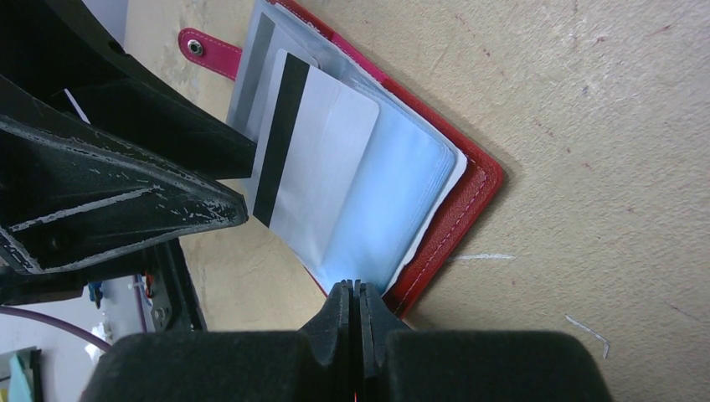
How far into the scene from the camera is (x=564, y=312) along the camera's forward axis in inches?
3.97

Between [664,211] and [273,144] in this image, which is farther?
[273,144]

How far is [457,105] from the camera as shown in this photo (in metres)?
0.12

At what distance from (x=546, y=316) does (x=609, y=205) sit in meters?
0.04

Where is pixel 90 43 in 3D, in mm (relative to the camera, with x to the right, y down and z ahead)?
(-113, -67, 148)

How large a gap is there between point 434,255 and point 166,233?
0.358ft

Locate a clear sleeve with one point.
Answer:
[393, 209]

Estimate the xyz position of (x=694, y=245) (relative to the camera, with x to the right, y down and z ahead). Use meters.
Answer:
(0.073, 0.009, 0.079)

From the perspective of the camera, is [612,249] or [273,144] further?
[273,144]

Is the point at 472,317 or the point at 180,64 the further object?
the point at 180,64

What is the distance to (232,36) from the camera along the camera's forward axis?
0.766 ft

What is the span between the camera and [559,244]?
10.0 centimetres

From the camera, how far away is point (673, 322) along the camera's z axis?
0.08 meters

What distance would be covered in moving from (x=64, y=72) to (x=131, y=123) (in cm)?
3.0

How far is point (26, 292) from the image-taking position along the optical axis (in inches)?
12.41

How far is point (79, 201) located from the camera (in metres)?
0.14

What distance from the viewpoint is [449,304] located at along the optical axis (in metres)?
0.13

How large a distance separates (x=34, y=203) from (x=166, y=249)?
27.4cm
